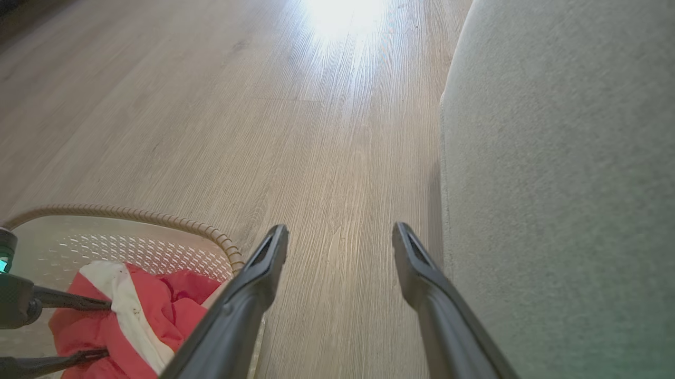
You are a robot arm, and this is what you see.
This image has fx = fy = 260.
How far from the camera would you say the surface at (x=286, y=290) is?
Approximately 34 centimetres.
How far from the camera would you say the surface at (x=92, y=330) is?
Approximately 23 centimetres.
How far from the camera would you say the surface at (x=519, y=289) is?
Approximately 13 centimetres.
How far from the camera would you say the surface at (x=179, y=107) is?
Approximately 57 centimetres.
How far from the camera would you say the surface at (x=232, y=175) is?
Approximately 46 centimetres.
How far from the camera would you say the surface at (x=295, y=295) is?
Approximately 34 centimetres.
